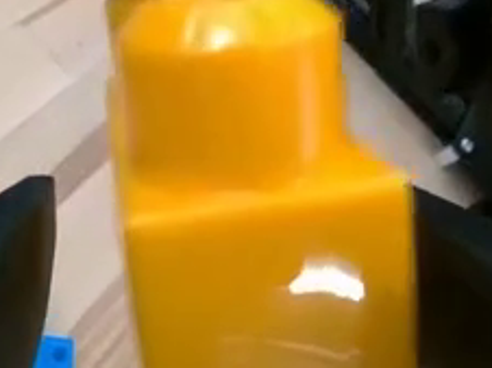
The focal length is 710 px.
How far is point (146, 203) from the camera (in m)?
0.08
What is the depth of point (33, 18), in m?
0.39
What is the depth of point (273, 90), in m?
0.08
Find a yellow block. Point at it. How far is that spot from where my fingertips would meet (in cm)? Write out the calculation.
Where the fingertips would meet: at (218, 206), depth ≈ 10.9 cm
Yellow block: at (264, 205), depth ≈ 7.9 cm
Forward = object depth - fingertip depth = 7.9 - 10.9 = -3.0 cm
Right of the fingertips ≈ 0.2 cm
Down from the fingertips ≈ -0.5 cm
Distance = √(forward² + right² + down²) = √((-3.0)² + 0.2² + (-0.5)²) = 3.0 cm
